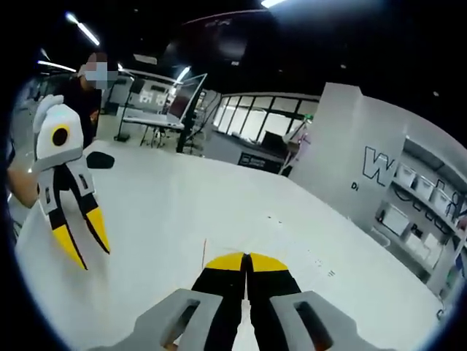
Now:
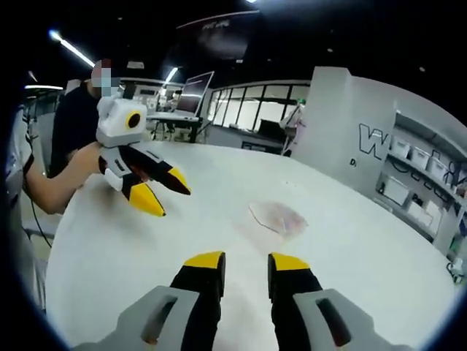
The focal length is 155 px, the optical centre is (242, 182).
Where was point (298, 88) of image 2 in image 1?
[306, 103]
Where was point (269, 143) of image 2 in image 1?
[270, 157]
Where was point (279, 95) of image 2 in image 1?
[287, 108]
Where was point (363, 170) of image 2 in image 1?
[364, 195]
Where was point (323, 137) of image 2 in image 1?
[326, 157]
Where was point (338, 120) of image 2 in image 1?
[344, 140]
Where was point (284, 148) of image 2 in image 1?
[285, 163]
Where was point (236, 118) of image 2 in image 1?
[241, 126]
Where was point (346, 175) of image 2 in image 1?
[346, 200]
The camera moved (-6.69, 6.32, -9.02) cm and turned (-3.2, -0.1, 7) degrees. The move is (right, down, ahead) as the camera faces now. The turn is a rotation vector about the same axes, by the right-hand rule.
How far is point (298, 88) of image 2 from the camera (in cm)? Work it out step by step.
Same point in image 1: (306, 103)
Lens distortion: too large to triangulate
Depth by eye ≈ 346.8 cm
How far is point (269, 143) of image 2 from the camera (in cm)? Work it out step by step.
Same point in image 1: (270, 157)
Lens distortion: small
Without the rotation = (270, 157) rotated by (3.2, 0.1, -7) degrees = (267, 145)
Shift in x = 267 - 269 = -2 px, too small to triangulate
Depth by eye ≈ 278.1 cm
